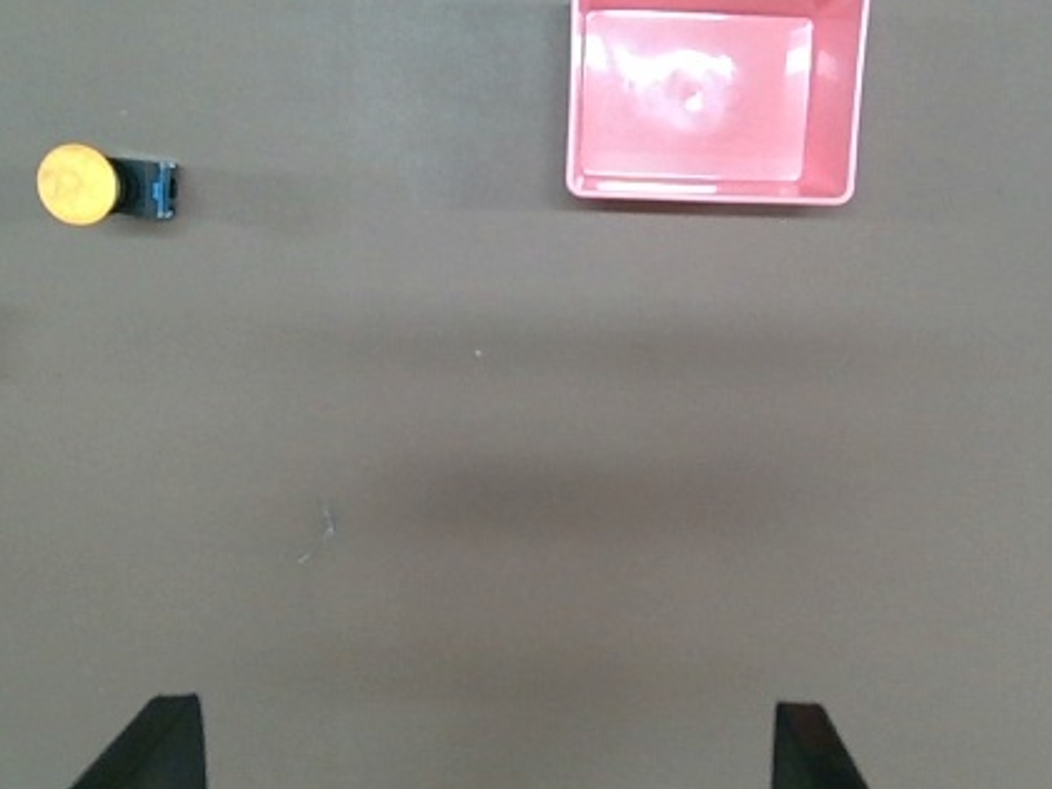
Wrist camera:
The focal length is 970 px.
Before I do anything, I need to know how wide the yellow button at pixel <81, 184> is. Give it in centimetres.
roughly 3.9cm
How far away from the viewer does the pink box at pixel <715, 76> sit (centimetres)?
Maybe 53.9cm.
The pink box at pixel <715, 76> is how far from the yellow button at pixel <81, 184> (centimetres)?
Just about 33.5cm.
